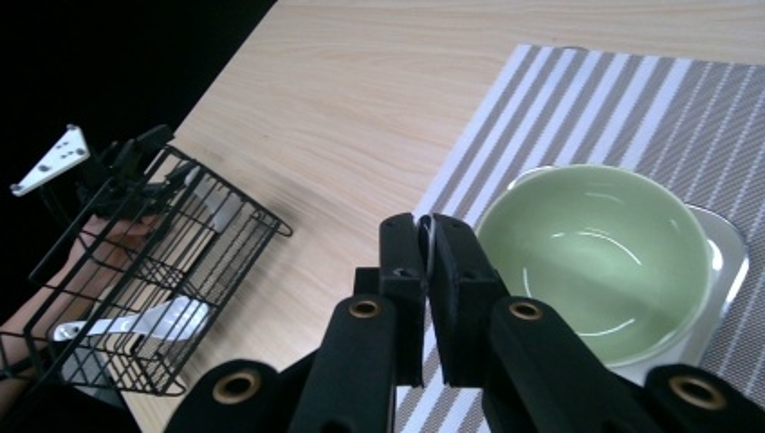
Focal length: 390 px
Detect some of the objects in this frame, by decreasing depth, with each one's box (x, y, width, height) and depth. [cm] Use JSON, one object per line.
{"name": "white plastic utensil", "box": [52, 296, 157, 45], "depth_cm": 36.3}
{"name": "striped placemat", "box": [395, 45, 370, 386], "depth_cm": 28.9}
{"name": "green bowl", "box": [476, 166, 235, 200], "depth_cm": 25.8}

